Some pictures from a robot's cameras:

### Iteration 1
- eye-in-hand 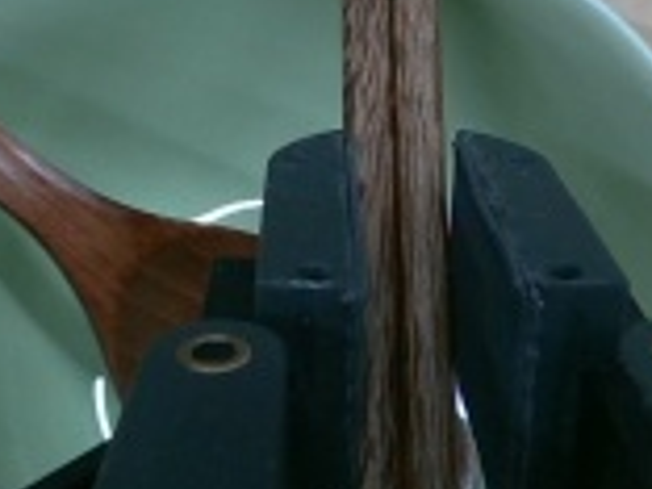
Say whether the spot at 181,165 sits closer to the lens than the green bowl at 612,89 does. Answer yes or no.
No
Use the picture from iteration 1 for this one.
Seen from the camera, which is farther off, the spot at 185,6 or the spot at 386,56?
The spot at 185,6
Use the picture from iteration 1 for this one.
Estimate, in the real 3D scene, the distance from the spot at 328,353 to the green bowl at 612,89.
Around 3 inches

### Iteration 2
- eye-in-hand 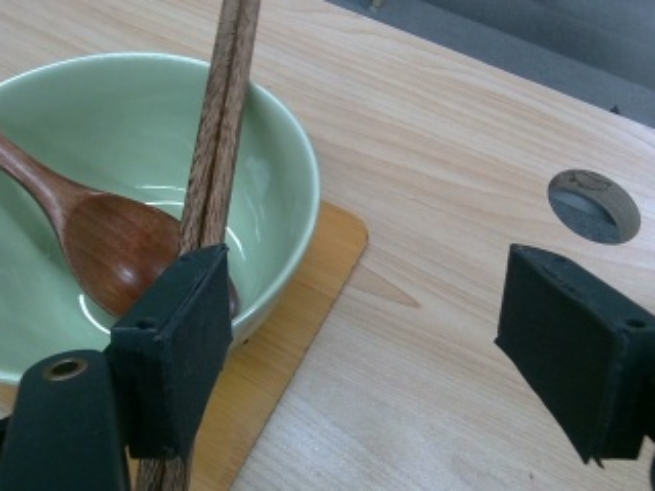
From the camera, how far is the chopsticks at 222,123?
Around 6 inches
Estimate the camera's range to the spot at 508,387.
Around 7 inches

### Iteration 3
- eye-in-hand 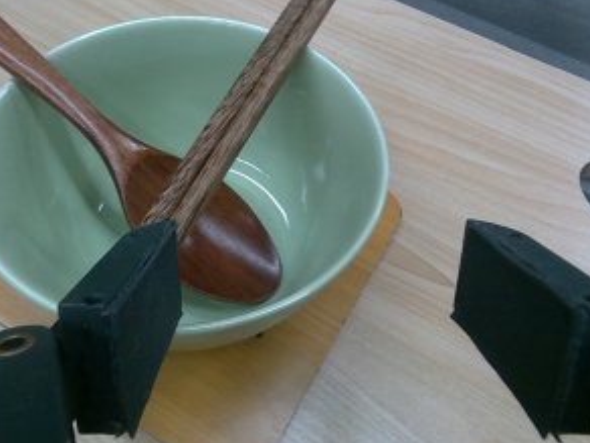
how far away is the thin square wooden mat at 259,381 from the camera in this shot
Around 6 inches
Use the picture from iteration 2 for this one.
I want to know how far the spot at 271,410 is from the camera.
Around 6 inches

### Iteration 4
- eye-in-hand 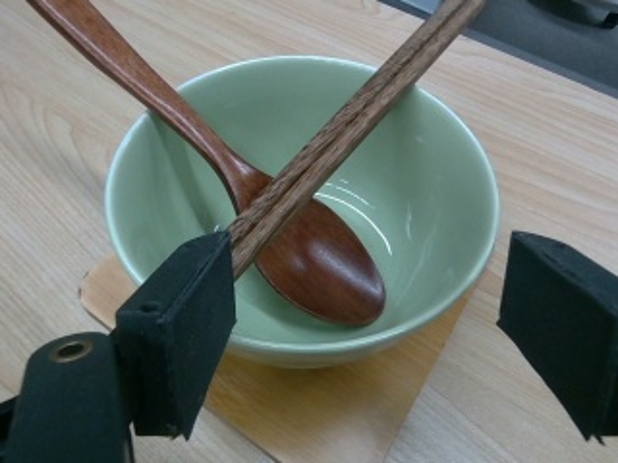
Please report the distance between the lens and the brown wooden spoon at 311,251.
Around 6 inches
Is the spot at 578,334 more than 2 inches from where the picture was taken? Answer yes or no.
Yes
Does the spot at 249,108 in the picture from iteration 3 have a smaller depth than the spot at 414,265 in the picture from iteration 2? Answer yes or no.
Yes
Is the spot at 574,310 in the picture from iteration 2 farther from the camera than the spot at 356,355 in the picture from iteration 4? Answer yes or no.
No
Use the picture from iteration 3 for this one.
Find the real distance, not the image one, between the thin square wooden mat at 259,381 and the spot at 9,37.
Around 5 inches
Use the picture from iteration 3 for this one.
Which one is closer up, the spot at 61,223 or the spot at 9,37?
The spot at 9,37
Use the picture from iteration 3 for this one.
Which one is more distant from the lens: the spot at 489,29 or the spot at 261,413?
The spot at 489,29
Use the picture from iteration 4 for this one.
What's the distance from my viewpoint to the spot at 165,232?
Around 6 inches
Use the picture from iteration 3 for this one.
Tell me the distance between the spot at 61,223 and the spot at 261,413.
Around 4 inches
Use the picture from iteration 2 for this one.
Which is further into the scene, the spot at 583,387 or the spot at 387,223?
The spot at 387,223
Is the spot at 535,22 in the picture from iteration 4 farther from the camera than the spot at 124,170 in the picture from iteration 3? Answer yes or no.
Yes
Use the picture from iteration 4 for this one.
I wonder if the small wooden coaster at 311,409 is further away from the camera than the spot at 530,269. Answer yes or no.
Yes
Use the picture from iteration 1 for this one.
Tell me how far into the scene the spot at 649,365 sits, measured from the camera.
Around 3 inches
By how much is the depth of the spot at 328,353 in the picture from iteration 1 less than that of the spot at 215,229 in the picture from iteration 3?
3 inches
